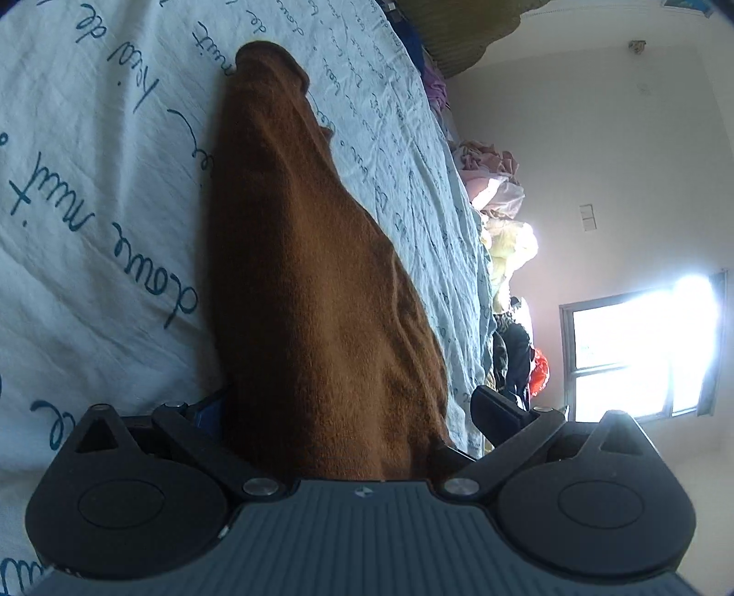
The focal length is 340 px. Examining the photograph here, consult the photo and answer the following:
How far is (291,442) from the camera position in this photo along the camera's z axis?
0.395 ft

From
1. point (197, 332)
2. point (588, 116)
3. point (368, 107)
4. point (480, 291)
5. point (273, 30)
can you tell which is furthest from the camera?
point (588, 116)

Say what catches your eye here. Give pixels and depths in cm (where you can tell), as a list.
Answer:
- brown knitted garment (313, 285): 14.5 cm
- bright window (642, 347)

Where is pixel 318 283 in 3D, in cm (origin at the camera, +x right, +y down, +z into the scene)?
(-2.0, -1.1, 15.2)

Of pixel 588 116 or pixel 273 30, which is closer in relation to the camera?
pixel 273 30

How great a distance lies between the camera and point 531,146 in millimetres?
1890

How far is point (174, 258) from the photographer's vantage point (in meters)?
0.120

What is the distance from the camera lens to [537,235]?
6.760 ft

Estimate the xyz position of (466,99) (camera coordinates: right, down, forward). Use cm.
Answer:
(71.3, -142.6, 194.9)

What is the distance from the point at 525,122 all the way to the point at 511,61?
0.481m

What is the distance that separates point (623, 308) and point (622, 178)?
3.031ft

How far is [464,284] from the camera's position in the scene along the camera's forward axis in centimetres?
61.3

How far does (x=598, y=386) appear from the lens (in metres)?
2.153

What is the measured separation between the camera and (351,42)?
1.085 ft

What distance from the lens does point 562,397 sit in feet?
7.463

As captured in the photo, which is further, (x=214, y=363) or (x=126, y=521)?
(x=214, y=363)

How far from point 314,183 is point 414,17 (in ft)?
5.178

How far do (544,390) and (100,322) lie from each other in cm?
278.2
